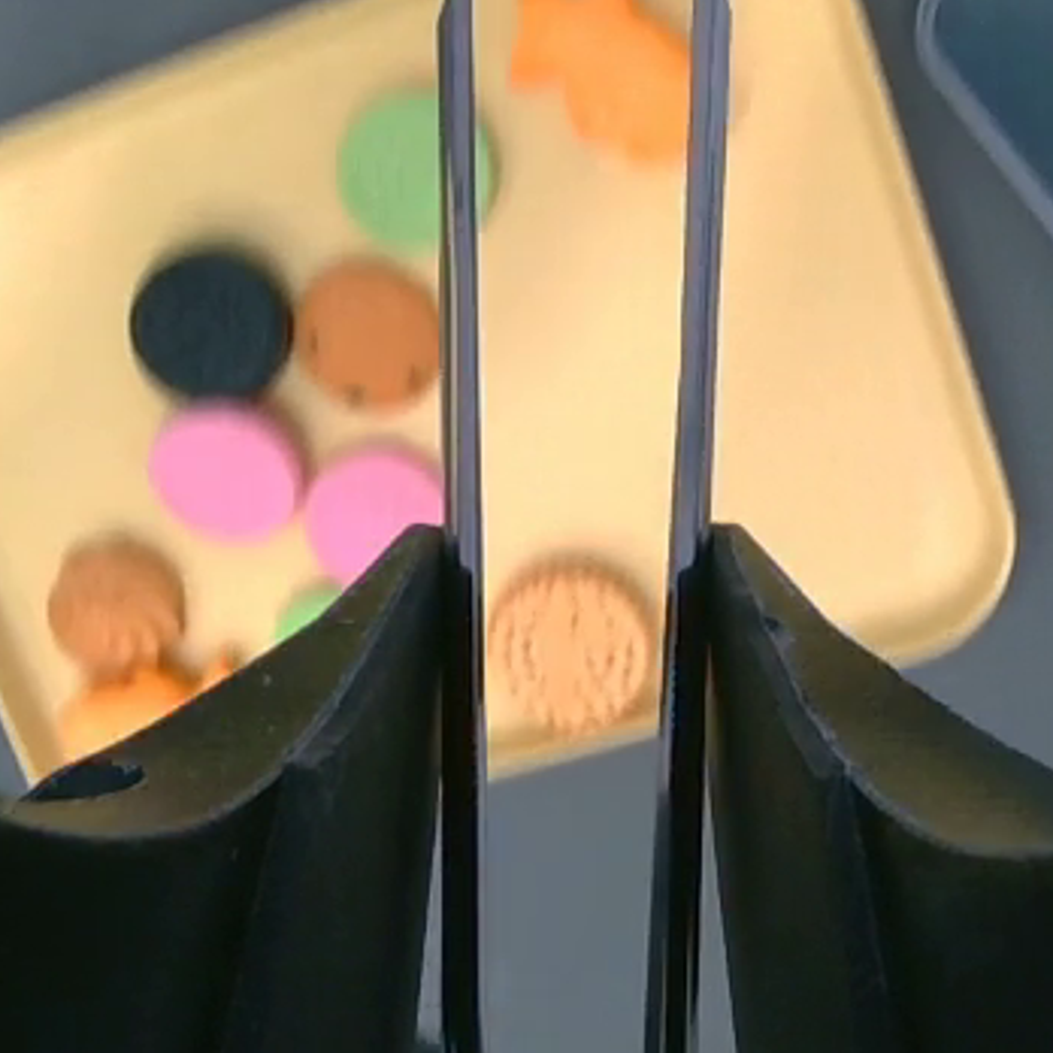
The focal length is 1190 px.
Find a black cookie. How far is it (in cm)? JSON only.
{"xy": [207, 310], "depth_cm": 33.2}
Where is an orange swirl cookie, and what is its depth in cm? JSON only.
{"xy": [570, 636], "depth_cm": 34.0}
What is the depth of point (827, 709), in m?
0.09
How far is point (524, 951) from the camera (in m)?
0.38
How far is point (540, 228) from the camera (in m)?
0.33
